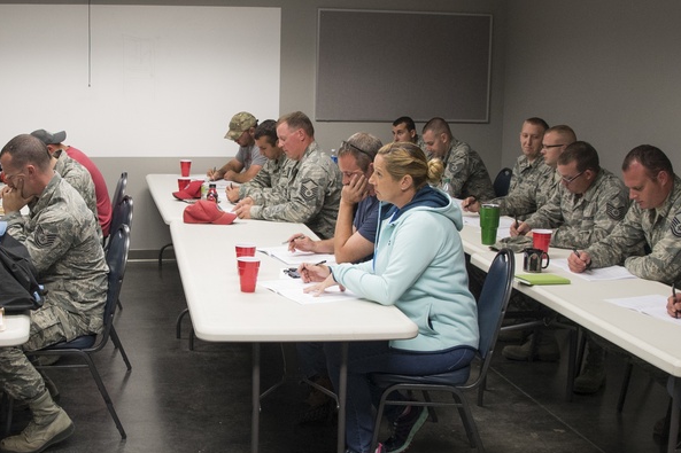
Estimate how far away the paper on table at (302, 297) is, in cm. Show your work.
Opposite edges: (263, 282), (358, 299)
True size ~ 36.1 cm
Size in the image = sqrt((358 - 263)**2 + (299 - 282)**2) = 97 px
Focal length ~ 920 px
Distance = focal length * true size / size in the image = 920 * 36.1 / 97 = 342.4 cm
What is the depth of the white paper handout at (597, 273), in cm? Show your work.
Opposite edges: (549, 266), (635, 277)
True size ~ 36.9 cm
Size in the image = sqrt((635 - 549)**2 + (277 - 266)**2) = 87 px
Distance = focal length * true size / size in the image = 920 * 36.9 / 87 = 390.2 cm
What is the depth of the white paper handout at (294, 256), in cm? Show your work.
Opposite edges: (258, 248), (326, 261)
True size ~ 31.6 cm
Size in the image = sqrt((326 - 258)**2 + (261 - 248)**2) = 69 px
Distance = focal length * true size / size in the image = 920 * 31.6 / 69 = 421.3 cm
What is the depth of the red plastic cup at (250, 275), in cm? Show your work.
Opposite edges: (248, 257), (248, 293)
True size ~ 13.5 cm
Size in the image = 293 - 257 = 36 px
Distance = focal length * true size / size in the image = 920 * 13.5 / 36 = 345.0 cm
